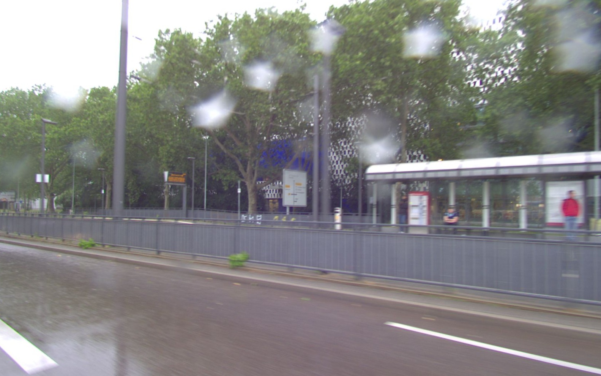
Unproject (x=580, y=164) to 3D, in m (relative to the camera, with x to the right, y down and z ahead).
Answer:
(9.70, -0.78, 13.70)

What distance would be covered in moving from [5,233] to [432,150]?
35.4 metres

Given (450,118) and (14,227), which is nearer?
(14,227)

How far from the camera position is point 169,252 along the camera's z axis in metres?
9.44

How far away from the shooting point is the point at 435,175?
16.4 m

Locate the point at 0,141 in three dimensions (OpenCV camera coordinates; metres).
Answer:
(-51.10, -7.69, 62.11)

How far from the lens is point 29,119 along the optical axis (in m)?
63.6

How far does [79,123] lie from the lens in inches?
1928

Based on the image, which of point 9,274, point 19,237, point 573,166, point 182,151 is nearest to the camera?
point 9,274

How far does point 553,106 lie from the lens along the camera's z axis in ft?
91.4

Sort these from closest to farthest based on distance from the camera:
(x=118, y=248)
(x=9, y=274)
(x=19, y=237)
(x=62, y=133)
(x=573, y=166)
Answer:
(x=9, y=274), (x=118, y=248), (x=573, y=166), (x=19, y=237), (x=62, y=133)

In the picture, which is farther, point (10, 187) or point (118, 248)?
point (10, 187)

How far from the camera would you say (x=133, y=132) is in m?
42.2

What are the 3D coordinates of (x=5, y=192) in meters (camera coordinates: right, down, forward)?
(-61.73, 0.93, 76.15)

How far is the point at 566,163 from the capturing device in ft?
45.8

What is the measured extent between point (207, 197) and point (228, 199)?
368 cm

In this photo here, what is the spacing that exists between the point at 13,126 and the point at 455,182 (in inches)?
2677

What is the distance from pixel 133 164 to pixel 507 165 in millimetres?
49206

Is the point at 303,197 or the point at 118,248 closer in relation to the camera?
the point at 118,248

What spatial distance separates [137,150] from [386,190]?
103ft

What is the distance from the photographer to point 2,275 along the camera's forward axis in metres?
7.54

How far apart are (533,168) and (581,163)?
4.53 feet

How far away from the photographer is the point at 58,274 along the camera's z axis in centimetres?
1287
